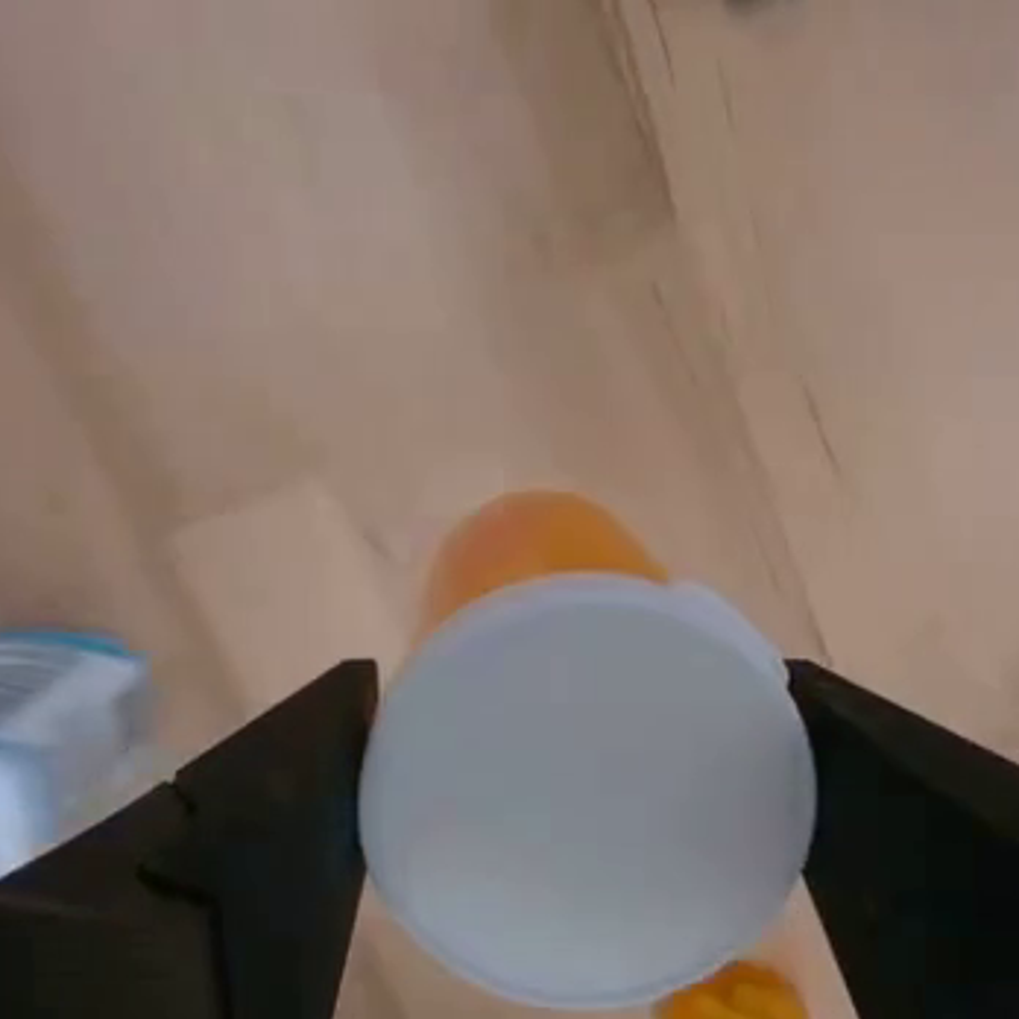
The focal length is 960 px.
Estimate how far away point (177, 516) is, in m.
0.221
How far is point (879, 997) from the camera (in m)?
0.082
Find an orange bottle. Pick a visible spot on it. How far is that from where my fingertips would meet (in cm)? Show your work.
Where the fingertips would meet: at (588, 696), depth ≈ 10.9 cm
Orange bottle: at (575, 777), depth ≈ 8.8 cm
Ahead = object depth - fingertip depth = 8.8 - 10.9 = -2.1 cm
Right of the fingertips ≈ -0.3 cm
Down from the fingertips ≈ 0.4 cm
Total distance = √(ahead² + right² + down²) = √((-2.1)² + (-0.3)² + 0.4²) = 2.2 cm
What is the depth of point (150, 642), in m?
0.231
